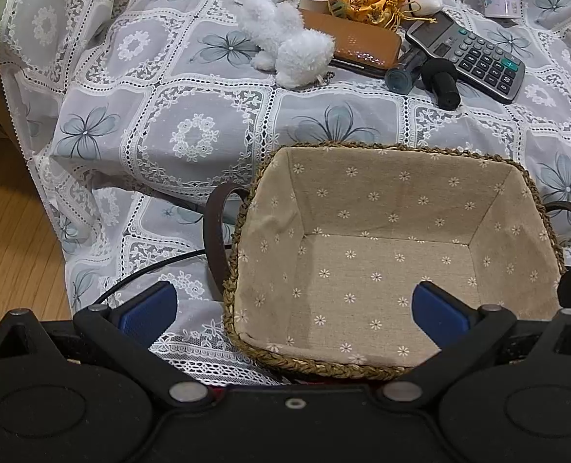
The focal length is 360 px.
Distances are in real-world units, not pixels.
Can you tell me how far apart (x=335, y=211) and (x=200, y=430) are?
11.53 inches

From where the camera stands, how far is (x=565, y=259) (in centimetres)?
30.7

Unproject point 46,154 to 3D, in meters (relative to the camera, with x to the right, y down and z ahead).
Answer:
(-0.267, -0.079, 0.334)

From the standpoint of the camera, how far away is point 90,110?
335 millimetres

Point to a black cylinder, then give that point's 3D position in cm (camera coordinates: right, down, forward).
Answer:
[440,80], at (14.8, -14.2, 30.3)

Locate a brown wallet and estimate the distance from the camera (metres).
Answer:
(357,42), 0.344 metres

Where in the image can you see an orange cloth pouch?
(365, 0)

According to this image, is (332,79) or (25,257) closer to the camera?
(332,79)

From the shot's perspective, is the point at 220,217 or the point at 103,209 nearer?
the point at 220,217

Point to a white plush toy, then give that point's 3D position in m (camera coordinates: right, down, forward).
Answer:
(289, 39), at (0.003, -0.176, 0.301)

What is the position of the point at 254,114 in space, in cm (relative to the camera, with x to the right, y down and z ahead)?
(-2.8, -10.3, 30.7)

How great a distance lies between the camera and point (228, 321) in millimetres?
208

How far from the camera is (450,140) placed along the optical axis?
294 millimetres

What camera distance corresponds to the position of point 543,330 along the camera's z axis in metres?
0.076

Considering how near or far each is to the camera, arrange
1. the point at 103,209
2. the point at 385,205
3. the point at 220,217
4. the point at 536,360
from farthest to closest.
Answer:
the point at 103,209 > the point at 385,205 > the point at 220,217 > the point at 536,360

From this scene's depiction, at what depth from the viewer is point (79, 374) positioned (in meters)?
0.061

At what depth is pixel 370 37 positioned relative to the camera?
1.143 ft

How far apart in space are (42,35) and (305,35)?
29.2 centimetres

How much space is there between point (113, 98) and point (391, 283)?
337mm

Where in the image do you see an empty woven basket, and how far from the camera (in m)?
(533, 195), 0.256 m

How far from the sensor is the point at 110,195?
35.3 centimetres

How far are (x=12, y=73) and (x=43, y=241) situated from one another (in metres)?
0.751

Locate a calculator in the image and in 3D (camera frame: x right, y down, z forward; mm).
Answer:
(469, 59), at (214, -196, 347)
